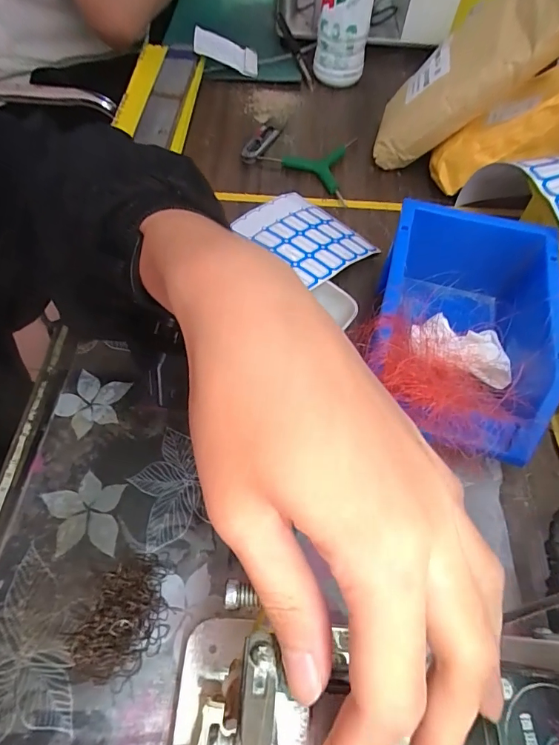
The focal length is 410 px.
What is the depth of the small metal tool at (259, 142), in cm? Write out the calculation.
Edges: (273, 126), (244, 163)
Physical size across the view ≈ 5.5 cm
Apparent size = √((273 − 244)² + (163 − 126)²) = 47 px
Depth = focal length × physical size ÷ apparent size = 410 × 5.5 ÷ 47 = 48.0 cm
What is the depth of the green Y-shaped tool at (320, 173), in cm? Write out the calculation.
Edges: (261, 158), (342, 158)
Physical size across the view ≈ 9.3 cm
Apparent size = 342 − 261 = 81 px
Depth = focal length × physical size ÷ apparent size = 410 × 9.3 ÷ 81 = 47.1 cm
